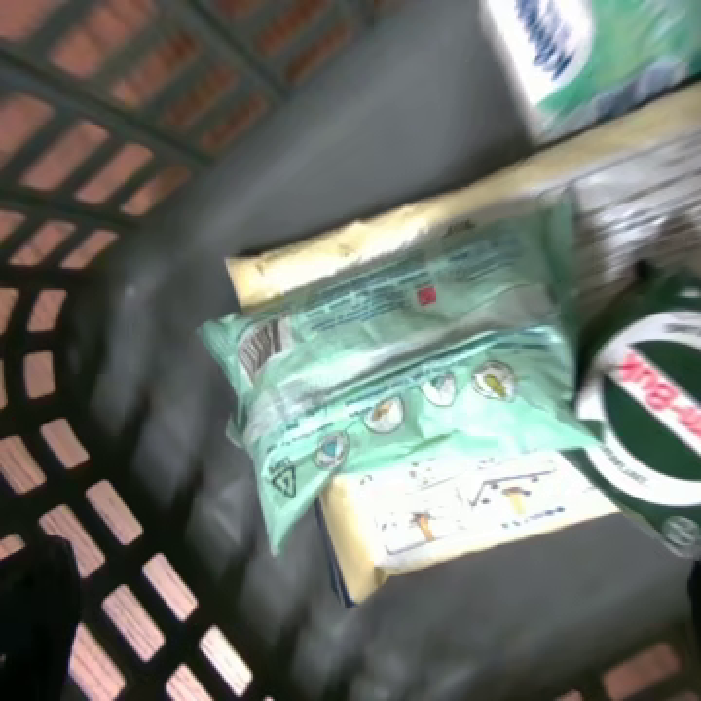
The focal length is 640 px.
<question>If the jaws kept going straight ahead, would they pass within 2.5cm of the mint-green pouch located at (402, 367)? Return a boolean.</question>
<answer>true</answer>
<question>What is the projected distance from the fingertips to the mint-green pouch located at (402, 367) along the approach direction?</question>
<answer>3.4in</answer>
